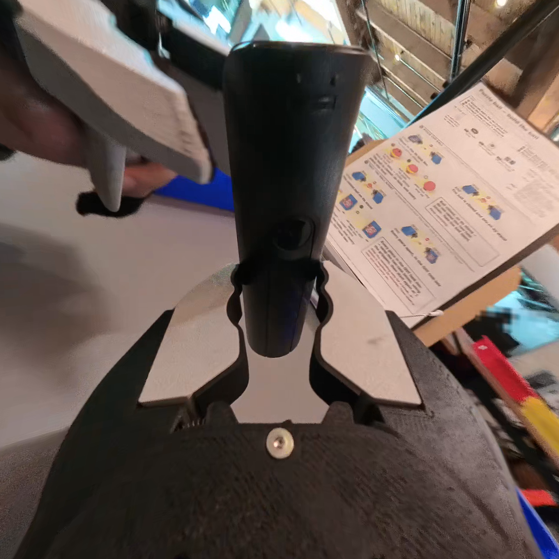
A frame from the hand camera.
Tell me: the surface at <1, 453> or the surface at <542, 427>, which is nearer the camera?
Answer: the surface at <1, 453>
distance from camera to the surface at <245, 157>?
Answer: approx. 7.6 cm
How far into the scene is the surface at <445, 57>, counting from the camera?
Answer: approx. 439.7 cm
How far does the surface at <433, 312> lie from the point of view of this shot?
Answer: approx. 34.9 cm
